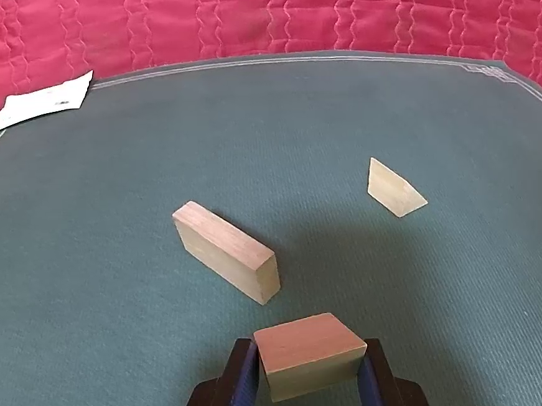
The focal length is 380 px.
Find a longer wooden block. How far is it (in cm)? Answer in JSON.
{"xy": [226, 251], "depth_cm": 16.6}
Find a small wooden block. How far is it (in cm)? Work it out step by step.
Position in the image: (312, 355)
Endpoints: (260, 368), (363, 340)
Apparent span = √((363 − 260)² + (368 − 340)²) = 107 px
Real span ≈ 3.3 cm
Depth = focal length × real span ÷ apparent span = 380 × 3.3 ÷ 107 = 11.7 cm
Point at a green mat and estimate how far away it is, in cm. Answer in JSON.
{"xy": [59, 341], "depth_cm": 15.7}
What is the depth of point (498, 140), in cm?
31.9
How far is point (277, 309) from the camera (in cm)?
17.9
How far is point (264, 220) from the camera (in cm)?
22.4
